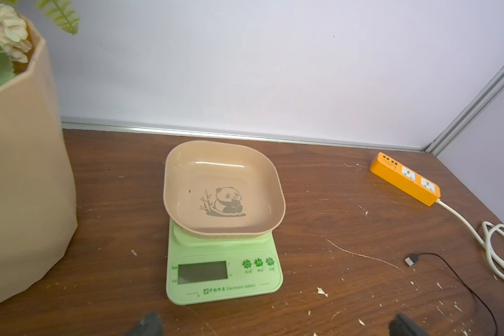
> Would lining up on the scale at (x=223, y=260) mean heading right? (Y/N)
N
> How far is the scale at (x=223, y=260) beyond where the jaws currently end, along the gripper axis in cm? No need to be exact.
14
